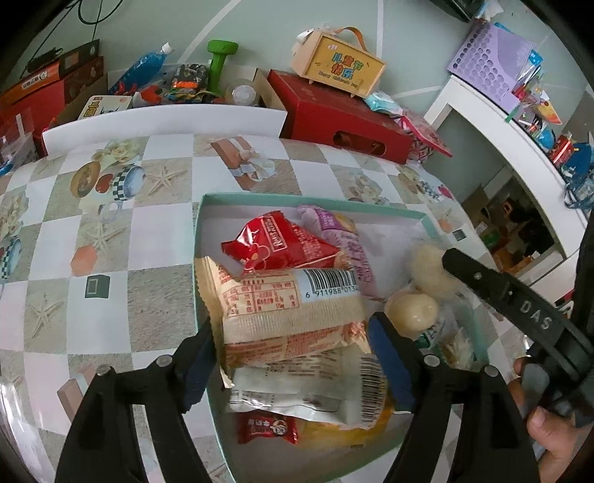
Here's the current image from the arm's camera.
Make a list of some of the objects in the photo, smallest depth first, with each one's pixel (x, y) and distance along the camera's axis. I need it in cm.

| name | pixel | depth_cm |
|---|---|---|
| white snack package | [346, 387] | 11.1 |
| red snack package | [251, 425] | 11.3 |
| red snack package | [269, 241] | 14.9 |
| purple snack package | [337, 230] | 18.7 |
| red cardboard box | [317, 112] | 35.9 |

